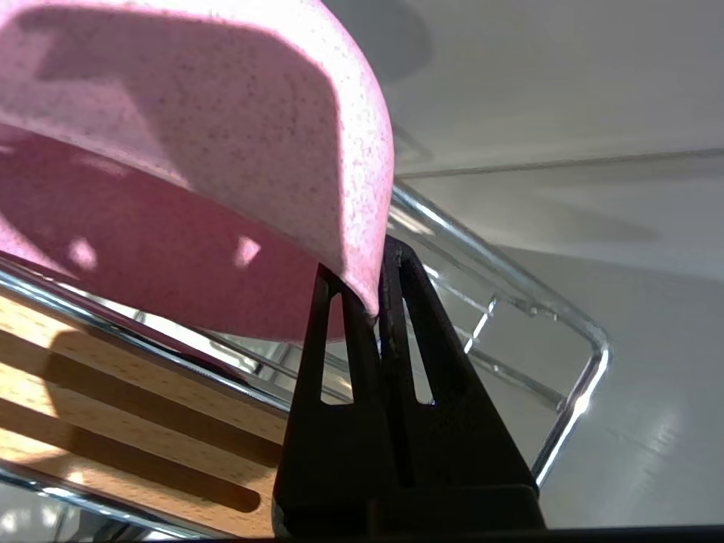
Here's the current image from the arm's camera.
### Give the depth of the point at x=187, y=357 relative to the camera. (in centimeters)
13

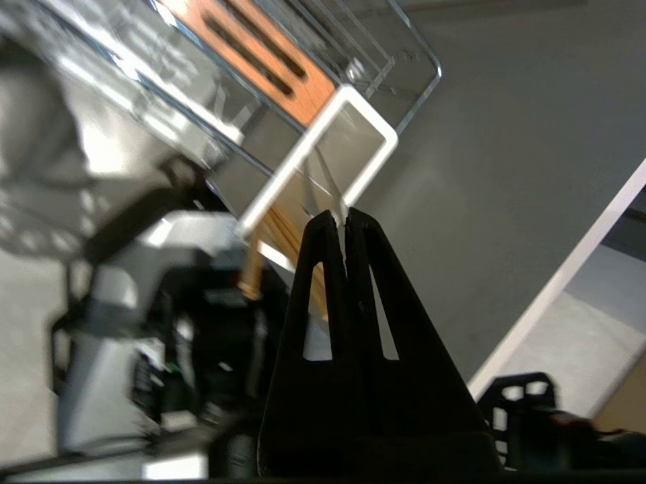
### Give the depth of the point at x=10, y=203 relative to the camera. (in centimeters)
82

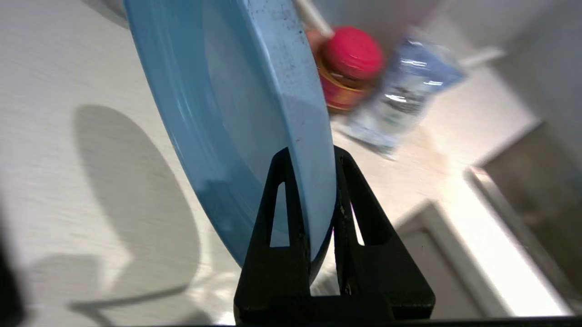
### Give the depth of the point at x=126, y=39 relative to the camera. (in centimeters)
40

